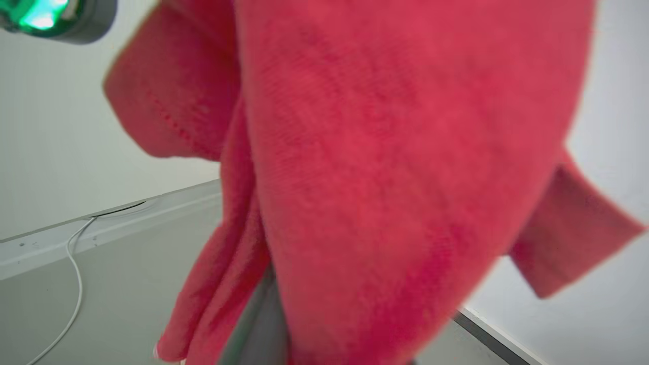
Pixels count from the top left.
Taking 1 m as the threshold, is the surface at (56, 273) beyond it from the camera? Write 1 for yes and 0 for no. 0
How far into the scene is the surface at (73, 139), counting from the camera? Answer in metres. 0.463
How far is the surface at (68, 120) from where the picture was taken? Answer in metres. 0.450
Straight-line distance, the surface at (73, 139) to the surface at (68, 120)? Answer in metres. 0.035
